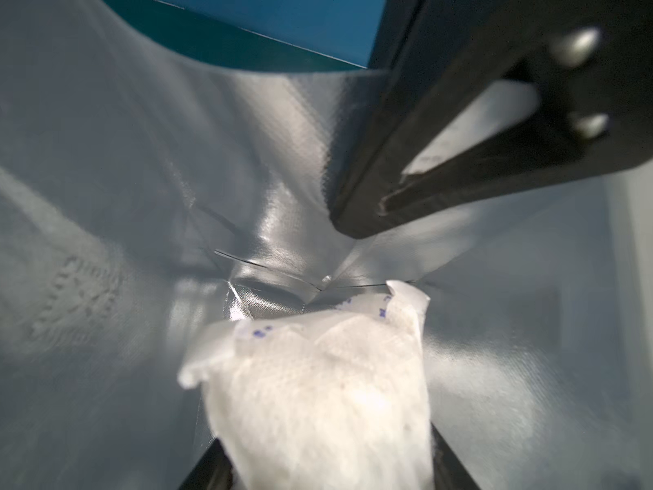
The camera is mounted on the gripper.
<question>Work out how far the point at (198, 380) is from the camera's viewpoint.</question>
<answer>7.0 centimetres</answer>
<question>What's the depth of the point at (566, 67) in this frame?</question>
<answer>4.5 centimetres</answer>
<question>What's the camera depth reading for the point at (422, 204)?</question>
<answer>8.0 centimetres</answer>
